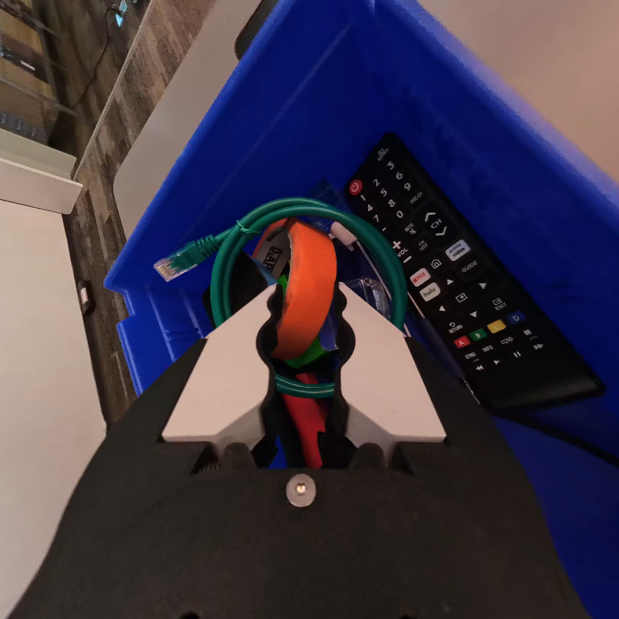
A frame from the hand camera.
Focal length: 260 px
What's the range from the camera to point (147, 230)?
15.6 centimetres
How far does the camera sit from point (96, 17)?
221.9 centimetres
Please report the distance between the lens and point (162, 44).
166.0 centimetres
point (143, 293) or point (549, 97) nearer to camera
Point (549, 97)
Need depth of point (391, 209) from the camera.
15.6 centimetres
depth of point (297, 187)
17.5 centimetres
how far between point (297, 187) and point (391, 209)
6.5 centimetres
